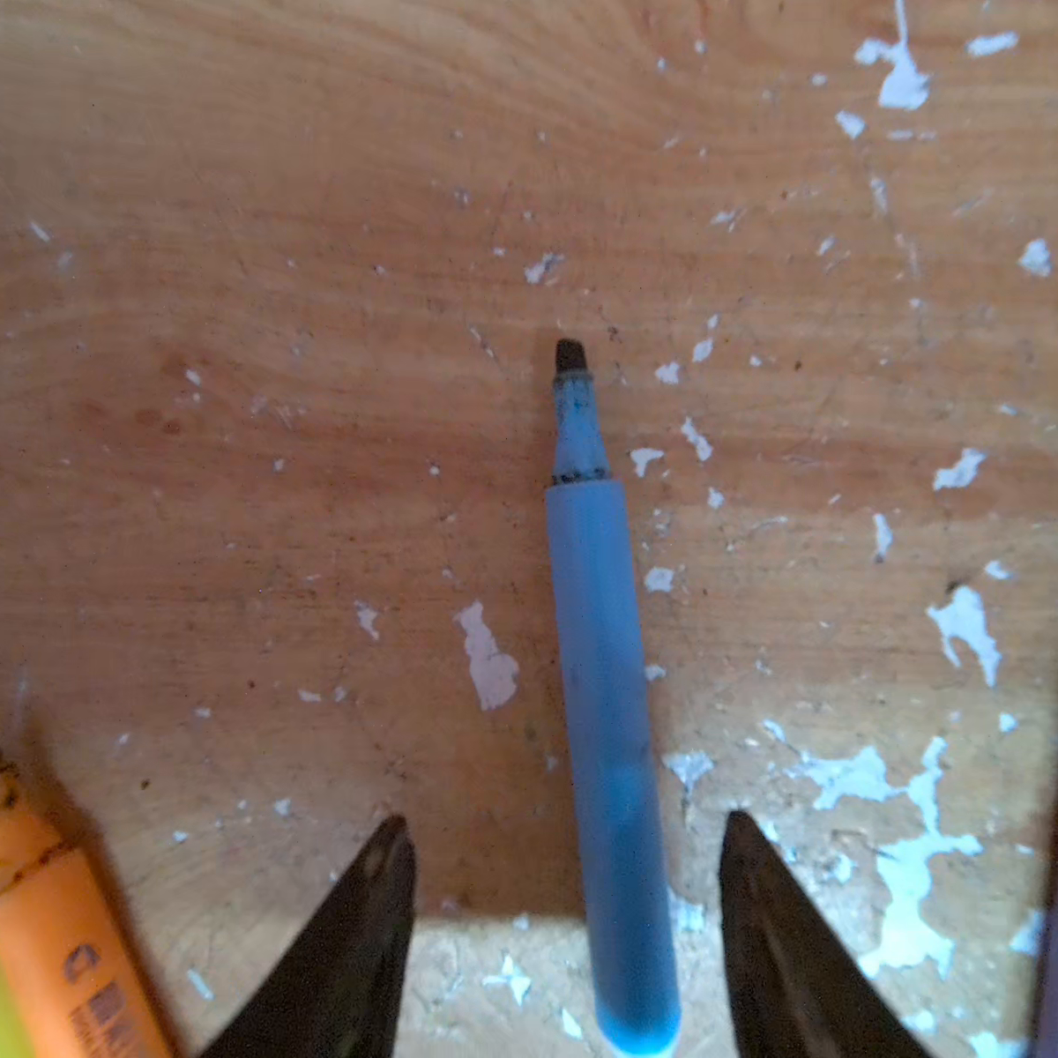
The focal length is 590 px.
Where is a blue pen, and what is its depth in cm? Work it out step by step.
Pixel: (620, 831)
Opposite edges: (565, 701), (645, 693)
Span in the image = √((645 − 565)² + (701 − 693)²) = 80 px
Real span ≈ 1.5 cm
Depth = focal length × real span ÷ span in the image = 590 × 1.5 ÷ 80 = 11.1 cm
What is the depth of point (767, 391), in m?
0.121
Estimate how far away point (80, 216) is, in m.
0.120
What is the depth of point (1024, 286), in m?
0.122
